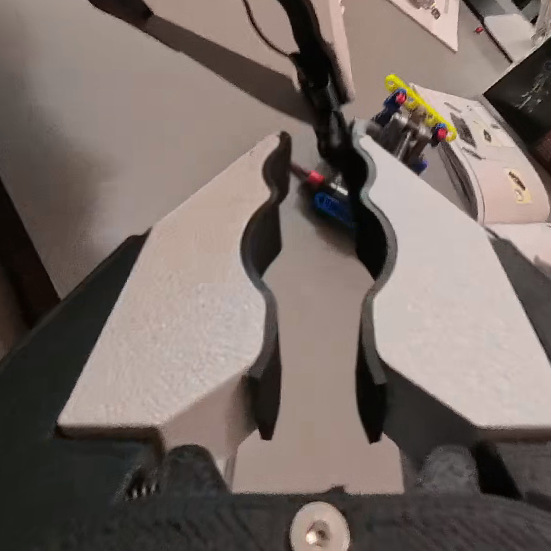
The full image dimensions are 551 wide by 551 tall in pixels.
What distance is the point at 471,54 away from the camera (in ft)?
1.66

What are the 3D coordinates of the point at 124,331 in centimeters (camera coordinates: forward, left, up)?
(8.0, 2.2, -0.7)

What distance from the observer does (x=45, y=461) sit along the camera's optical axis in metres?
0.07

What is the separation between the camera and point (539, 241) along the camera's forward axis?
1.211ft

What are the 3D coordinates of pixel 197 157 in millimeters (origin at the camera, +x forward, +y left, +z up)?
(259, 39, 63)

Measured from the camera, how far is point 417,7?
47.9 centimetres

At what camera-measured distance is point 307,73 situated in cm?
15.3

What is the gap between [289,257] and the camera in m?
0.26

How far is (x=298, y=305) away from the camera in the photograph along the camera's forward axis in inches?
10.03

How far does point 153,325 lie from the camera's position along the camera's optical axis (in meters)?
0.08

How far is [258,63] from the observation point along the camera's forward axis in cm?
14.2
